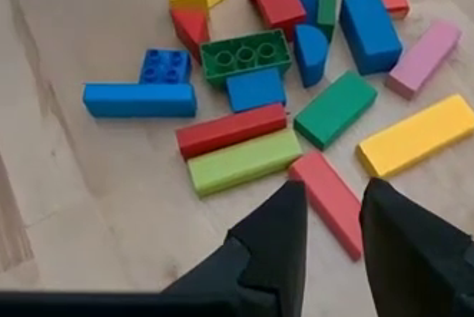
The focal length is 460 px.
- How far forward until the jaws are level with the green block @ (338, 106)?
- 22 cm
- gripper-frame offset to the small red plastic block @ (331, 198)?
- 1 cm right, 10 cm down and 17 cm forward
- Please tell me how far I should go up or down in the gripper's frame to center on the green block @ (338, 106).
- 6 cm down
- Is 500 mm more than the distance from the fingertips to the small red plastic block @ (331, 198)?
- Yes
